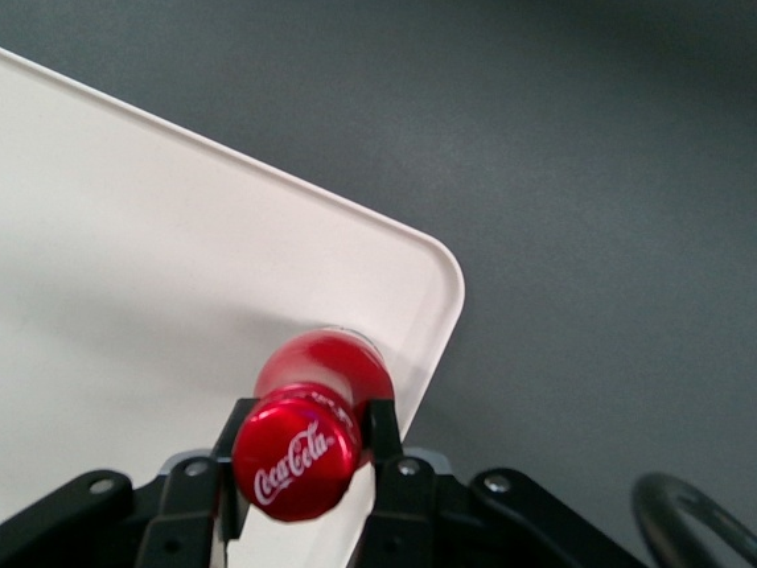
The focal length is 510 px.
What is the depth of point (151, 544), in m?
0.080
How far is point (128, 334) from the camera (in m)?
0.301
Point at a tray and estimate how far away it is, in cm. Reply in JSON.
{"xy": [112, 267], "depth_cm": 29.9}
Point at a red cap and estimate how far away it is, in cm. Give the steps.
Pixel: (297, 445)
Edge pixels: (261, 508), (335, 394)
Apparent span = √((335 - 261)² + (508 - 394)²) = 136 px
Physical span ≈ 2.9 cm
Depth = focal length × physical span / apparent span = 510 × 2.9 / 136 = 10.9 cm
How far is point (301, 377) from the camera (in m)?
0.133
